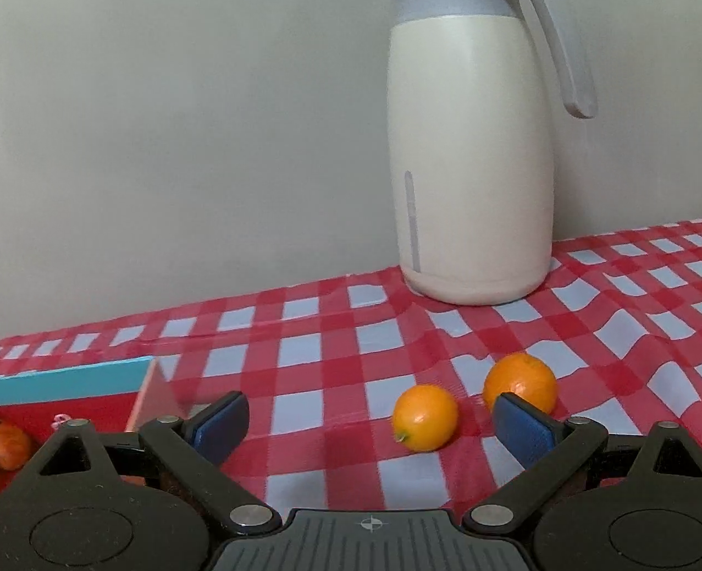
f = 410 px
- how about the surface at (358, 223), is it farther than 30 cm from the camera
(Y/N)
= Y.
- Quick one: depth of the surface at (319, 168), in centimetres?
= 38.2
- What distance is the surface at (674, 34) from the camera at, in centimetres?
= 31.5
